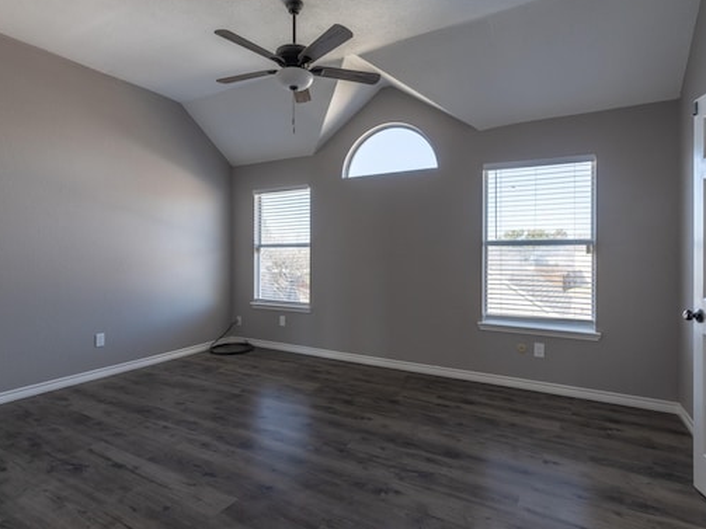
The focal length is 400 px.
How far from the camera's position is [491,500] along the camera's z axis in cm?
214

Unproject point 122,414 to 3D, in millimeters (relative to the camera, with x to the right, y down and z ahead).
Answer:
(-1840, 1195, 3064)

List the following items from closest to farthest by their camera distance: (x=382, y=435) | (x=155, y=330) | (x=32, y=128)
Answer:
(x=382, y=435) < (x=32, y=128) < (x=155, y=330)

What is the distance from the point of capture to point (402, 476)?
2.33 m

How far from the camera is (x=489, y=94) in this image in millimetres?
3581

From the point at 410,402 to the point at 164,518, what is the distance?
2.11 m

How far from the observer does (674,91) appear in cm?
325

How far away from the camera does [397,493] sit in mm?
2162

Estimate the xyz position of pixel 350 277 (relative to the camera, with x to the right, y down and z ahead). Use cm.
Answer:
(-5, 15, 469)

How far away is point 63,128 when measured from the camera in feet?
11.8

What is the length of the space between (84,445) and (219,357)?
226 centimetres

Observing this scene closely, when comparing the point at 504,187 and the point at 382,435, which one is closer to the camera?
the point at 382,435

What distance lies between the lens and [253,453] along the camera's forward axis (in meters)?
2.53

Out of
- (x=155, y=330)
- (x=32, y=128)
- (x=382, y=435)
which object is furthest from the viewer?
(x=155, y=330)

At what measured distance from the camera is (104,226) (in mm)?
3952

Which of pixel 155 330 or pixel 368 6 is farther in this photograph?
pixel 155 330

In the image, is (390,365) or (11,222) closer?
(11,222)

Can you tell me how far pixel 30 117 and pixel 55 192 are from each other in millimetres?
685

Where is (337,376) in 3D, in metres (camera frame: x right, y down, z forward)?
(-0.17, 1.16, 4.14)

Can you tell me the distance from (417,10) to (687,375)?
3.35 meters

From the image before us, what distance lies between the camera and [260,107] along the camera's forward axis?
442 cm

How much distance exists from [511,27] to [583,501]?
10.3 feet

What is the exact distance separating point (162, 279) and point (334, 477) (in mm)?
3314
